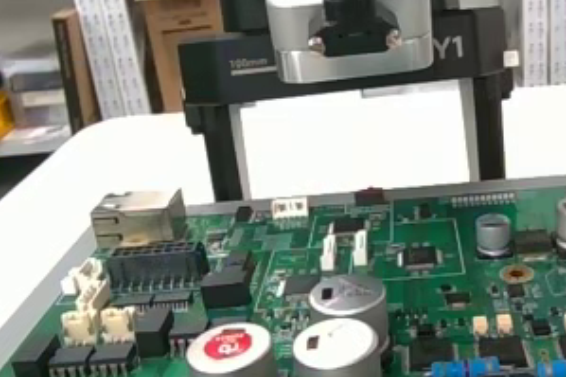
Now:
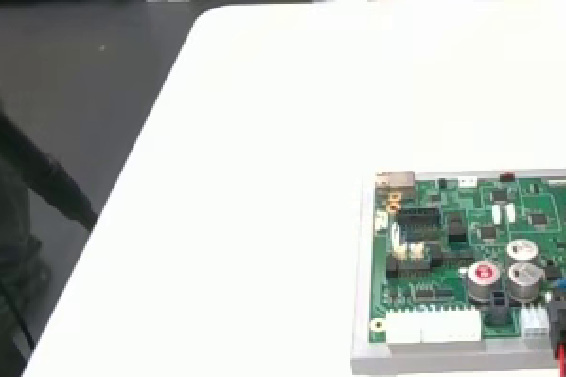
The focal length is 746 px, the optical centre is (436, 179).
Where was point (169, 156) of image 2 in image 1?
out of view
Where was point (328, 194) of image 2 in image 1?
hidden
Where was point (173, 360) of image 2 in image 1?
out of view
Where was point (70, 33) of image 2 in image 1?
hidden
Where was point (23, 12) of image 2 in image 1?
out of view
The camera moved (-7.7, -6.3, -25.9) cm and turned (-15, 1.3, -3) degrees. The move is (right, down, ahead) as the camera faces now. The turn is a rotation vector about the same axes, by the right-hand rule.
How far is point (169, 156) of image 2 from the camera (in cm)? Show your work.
Same point in image 1: out of view, so can't triangulate
Depth ≈ 79.3 cm
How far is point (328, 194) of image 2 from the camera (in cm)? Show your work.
Same point in image 1: hidden, so can't triangulate
Depth ≈ 74.4 cm
